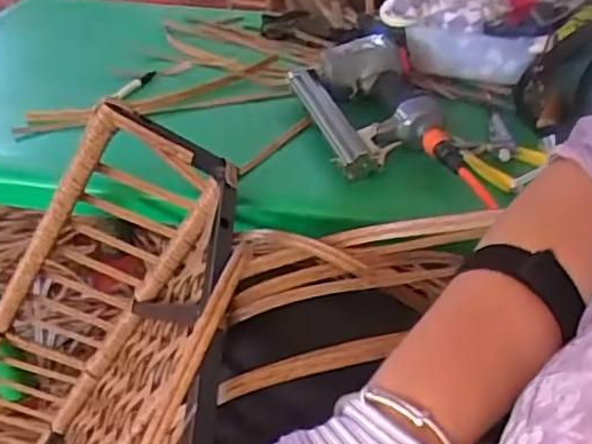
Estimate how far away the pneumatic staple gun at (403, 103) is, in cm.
70.5
